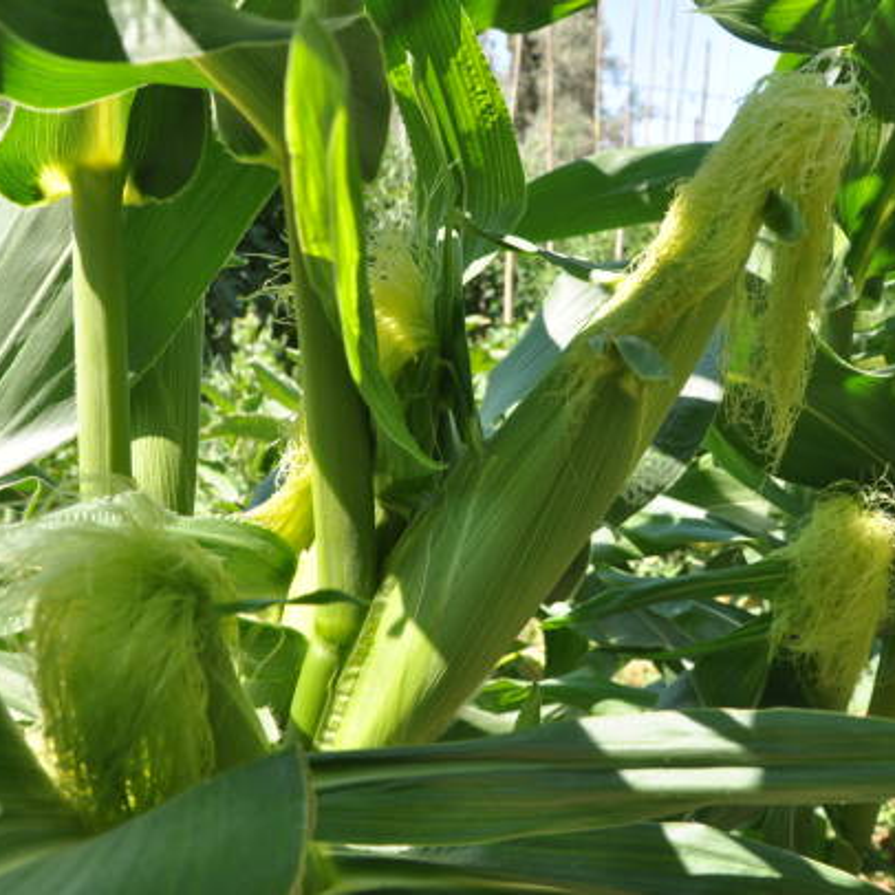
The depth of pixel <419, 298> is 64 cm.
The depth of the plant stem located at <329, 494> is 60 cm.
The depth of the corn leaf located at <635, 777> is 55 cm.
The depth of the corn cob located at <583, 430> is 60 cm.
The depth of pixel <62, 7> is 52 cm.
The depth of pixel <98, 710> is 53 cm.
